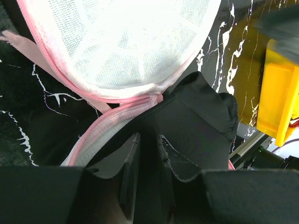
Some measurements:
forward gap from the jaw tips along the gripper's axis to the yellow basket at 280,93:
15.1 cm
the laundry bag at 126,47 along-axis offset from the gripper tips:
4.3 cm
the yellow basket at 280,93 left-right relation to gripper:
right
